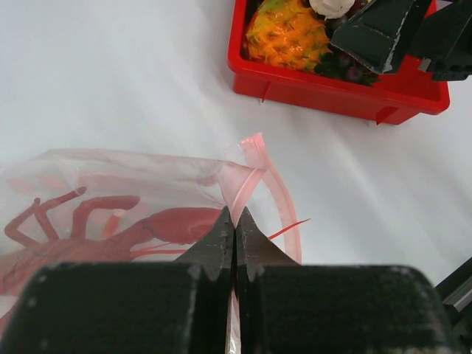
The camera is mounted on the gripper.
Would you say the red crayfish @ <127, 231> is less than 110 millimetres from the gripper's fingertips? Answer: nope
